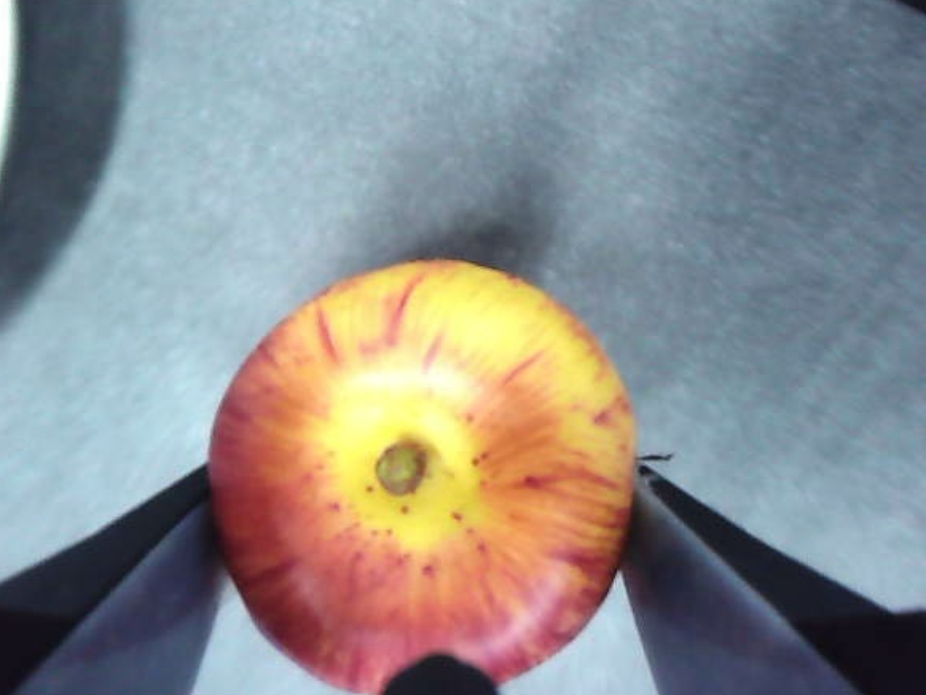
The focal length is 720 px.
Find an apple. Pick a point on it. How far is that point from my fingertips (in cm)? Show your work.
Where the fingertips would meet: at (428, 472), depth ≈ 13.4 cm
Apple: at (424, 439), depth ≈ 10.8 cm
Forward = object depth − fingertip depth = 10.8 − 13.4 = -2.6 cm
Right of the fingertips ≈ 0.0 cm
Down from the fingertips ≈ -1.0 cm
Distance = √(forward² + right² + down²) = √((-2.6)² + 0.0² + (-1.0)²) = 2.8 cm
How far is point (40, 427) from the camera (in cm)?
17.2
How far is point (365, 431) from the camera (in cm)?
10.8
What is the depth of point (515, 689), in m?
0.179
